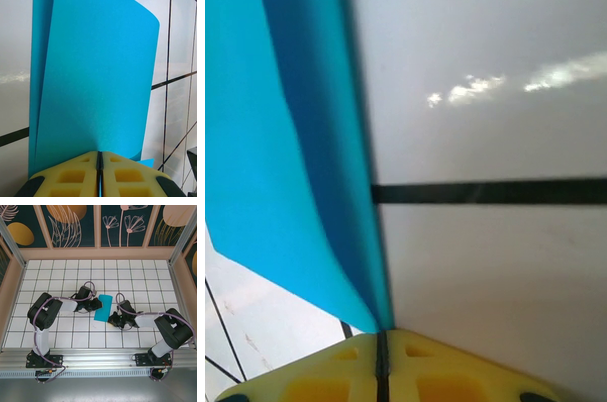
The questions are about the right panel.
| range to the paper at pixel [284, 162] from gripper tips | 5.1 cm. |
